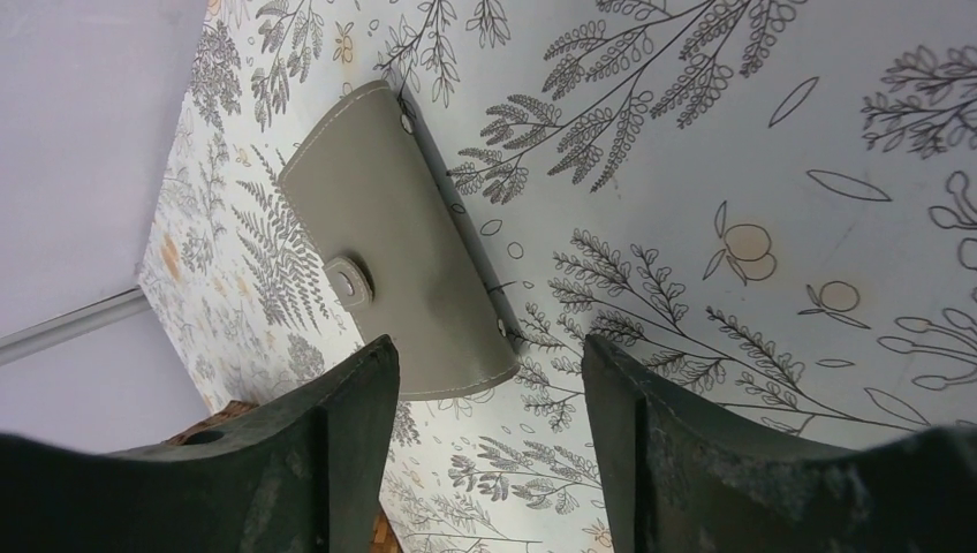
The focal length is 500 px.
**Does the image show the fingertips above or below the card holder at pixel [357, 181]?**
below

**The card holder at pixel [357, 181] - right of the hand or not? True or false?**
false

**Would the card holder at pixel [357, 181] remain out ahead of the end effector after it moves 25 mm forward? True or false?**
true

